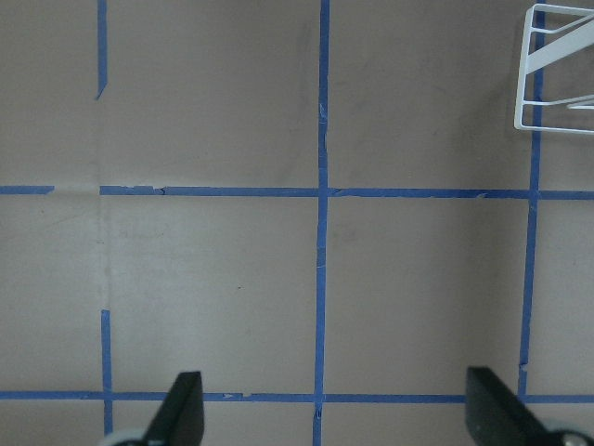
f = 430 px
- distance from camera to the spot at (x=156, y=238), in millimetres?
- ~489 millimetres
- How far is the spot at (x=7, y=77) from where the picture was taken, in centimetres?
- ~47.3 centimetres
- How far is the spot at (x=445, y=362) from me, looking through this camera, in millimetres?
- ~502 millimetres
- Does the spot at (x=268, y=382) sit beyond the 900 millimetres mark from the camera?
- no
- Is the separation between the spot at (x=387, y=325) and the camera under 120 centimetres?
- yes
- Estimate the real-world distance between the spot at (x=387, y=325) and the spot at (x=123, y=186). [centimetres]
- ~33.8 centimetres
